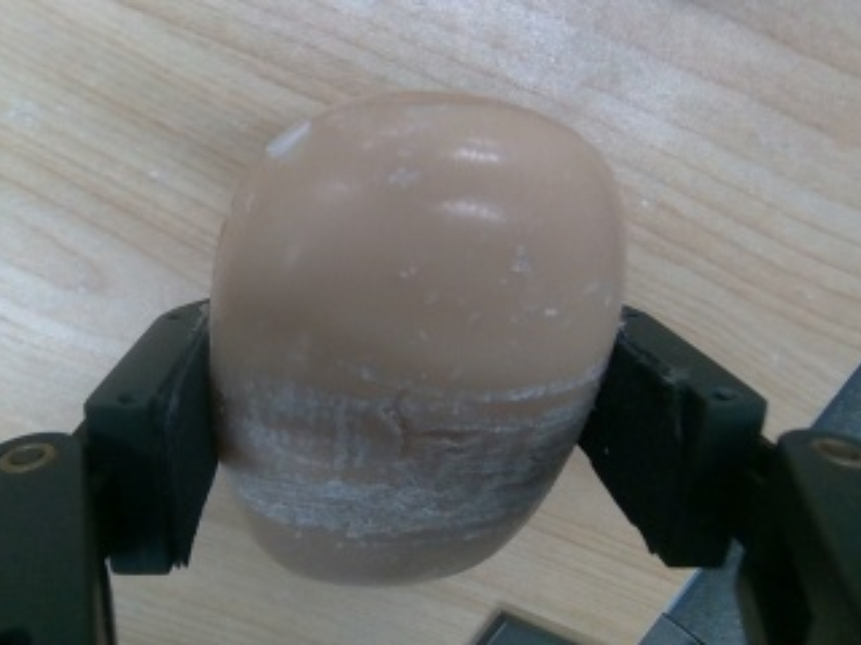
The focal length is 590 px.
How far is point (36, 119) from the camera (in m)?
0.104
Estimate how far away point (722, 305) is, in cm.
11.8
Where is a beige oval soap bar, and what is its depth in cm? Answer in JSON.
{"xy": [418, 262], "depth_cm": 7.0}
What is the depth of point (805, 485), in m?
0.061
